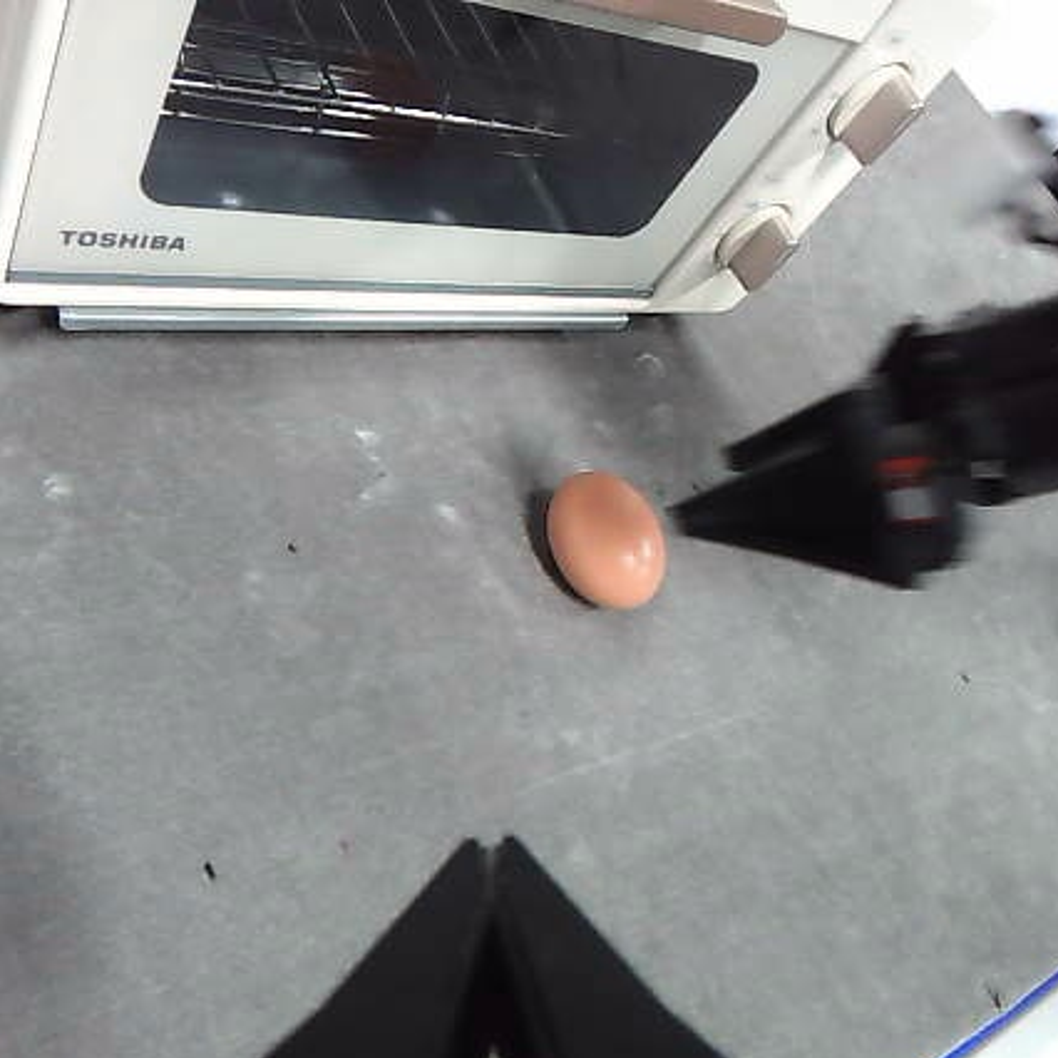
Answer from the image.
Input: How far should the jaws open to grab the egg?
(A) 176mm
(B) 92mm
(C) 49mm
Output: (C) 49mm
Input: Who's farther from the camera here, the egg or the oven?
(A) the egg
(B) the oven
Output: (A) the egg
